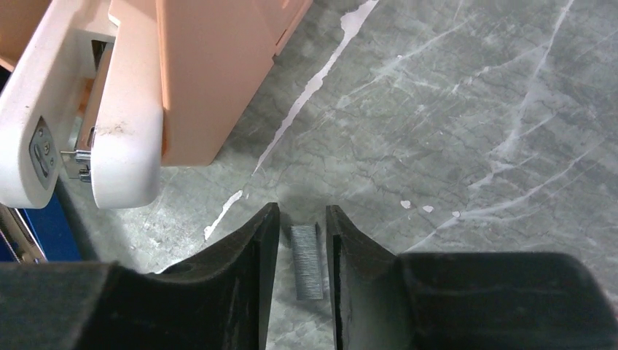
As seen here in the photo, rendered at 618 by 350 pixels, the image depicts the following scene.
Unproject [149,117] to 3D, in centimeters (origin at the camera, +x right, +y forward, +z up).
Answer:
(-4.9, 9.3, 1.6)

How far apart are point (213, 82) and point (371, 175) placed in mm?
82

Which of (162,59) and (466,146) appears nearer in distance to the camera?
(162,59)

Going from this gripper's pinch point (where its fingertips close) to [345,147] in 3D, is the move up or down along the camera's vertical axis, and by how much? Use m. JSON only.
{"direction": "up", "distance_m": 0.031}

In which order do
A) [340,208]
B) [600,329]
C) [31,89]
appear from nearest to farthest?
[600,329] → [31,89] → [340,208]

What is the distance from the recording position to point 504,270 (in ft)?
0.109

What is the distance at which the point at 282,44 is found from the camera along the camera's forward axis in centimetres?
15.1

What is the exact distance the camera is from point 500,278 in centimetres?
3.3

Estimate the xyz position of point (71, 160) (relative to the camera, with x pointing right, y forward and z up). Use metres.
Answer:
(-0.068, 0.088, 0.004)

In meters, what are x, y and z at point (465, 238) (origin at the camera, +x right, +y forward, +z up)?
(0.072, 0.149, -0.031)

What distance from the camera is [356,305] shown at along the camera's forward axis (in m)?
0.064

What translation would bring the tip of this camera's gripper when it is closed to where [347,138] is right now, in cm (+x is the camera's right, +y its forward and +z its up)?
(2.2, 0.4, 3.6)

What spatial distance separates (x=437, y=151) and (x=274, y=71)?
8.8cm

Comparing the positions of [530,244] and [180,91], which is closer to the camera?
[180,91]

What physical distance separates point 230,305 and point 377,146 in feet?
0.336

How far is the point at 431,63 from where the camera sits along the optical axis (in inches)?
5.90

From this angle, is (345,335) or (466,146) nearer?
(345,335)

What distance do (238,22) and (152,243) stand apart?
11.7 centimetres

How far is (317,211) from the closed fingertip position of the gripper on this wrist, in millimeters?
9

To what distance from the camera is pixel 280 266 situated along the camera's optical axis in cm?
15.6

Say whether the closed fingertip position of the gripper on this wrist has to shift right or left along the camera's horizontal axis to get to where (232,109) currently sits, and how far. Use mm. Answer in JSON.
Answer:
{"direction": "left", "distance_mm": 31}

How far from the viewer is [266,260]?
0.426ft

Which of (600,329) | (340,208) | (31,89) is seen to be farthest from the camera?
(340,208)

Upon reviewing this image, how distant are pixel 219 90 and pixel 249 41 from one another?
2.2cm

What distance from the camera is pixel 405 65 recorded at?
0.151 m

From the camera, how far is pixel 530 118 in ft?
0.481
